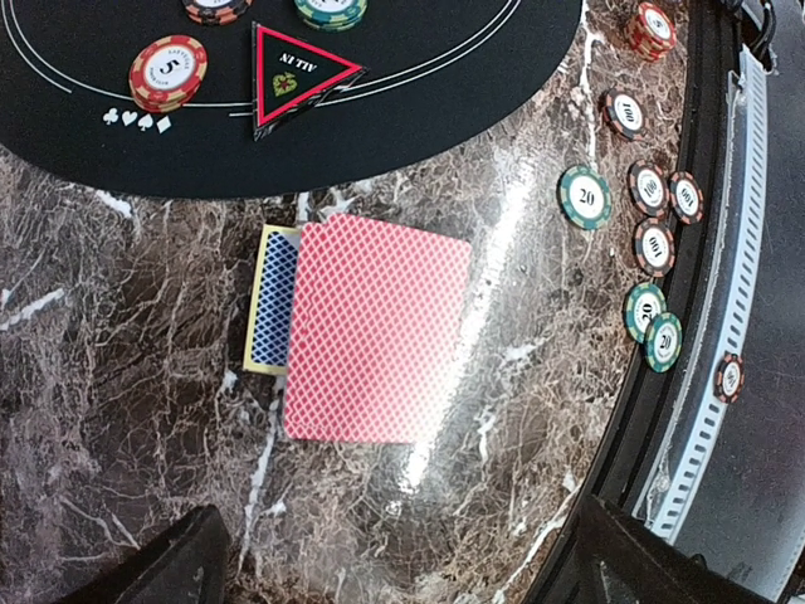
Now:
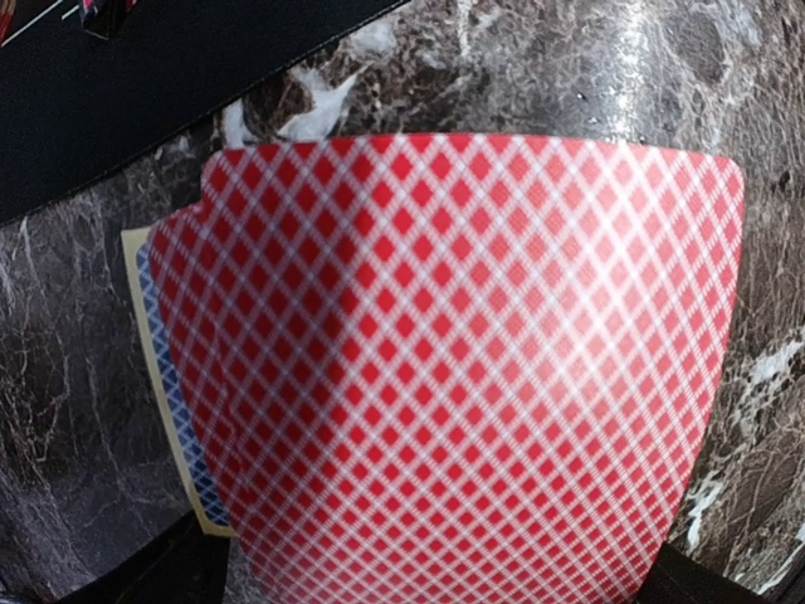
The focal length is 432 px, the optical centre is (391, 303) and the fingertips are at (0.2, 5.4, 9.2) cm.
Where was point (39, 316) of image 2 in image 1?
[157, 253]
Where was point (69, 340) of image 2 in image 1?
[175, 270]
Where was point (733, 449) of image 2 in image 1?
[499, 395]
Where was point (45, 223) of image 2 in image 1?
[186, 208]
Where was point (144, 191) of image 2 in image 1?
[253, 213]
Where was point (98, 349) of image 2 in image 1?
[195, 279]
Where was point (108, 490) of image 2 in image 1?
[153, 367]
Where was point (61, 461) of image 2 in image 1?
[121, 345]
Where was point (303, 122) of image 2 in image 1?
[331, 209]
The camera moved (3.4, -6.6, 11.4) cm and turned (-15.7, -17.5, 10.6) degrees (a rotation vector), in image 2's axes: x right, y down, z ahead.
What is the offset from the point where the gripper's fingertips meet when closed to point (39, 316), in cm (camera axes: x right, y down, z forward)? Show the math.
Match in image 1: (157, 253)
Lens distortion: too large to triangulate
Depth ~ 9.0 cm
Right of the camera ~ -9.6 cm
Down from the camera ~ 0.3 cm
From the fingertips = (right, down, depth) - fingertips = (-9.6, 0.3, 9.0) - (0.2, 5.4, 9.2) = (-9.8, -5.1, -0.2) cm
Would closing now pinch that exact spot? no
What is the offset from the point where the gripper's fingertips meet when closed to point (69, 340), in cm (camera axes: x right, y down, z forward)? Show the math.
Match in image 1: (175, 270)
Lens distortion: too large to triangulate
Depth ~ 9.1 cm
Right of the camera ~ -8.4 cm
Down from the camera ~ 1.0 cm
From the fingertips = (right, down, depth) - fingertips = (-8.4, 1.0, 9.1) - (0.2, 5.4, 9.2) = (-8.6, -4.4, -0.1) cm
Would closing now pinch that exact spot? no
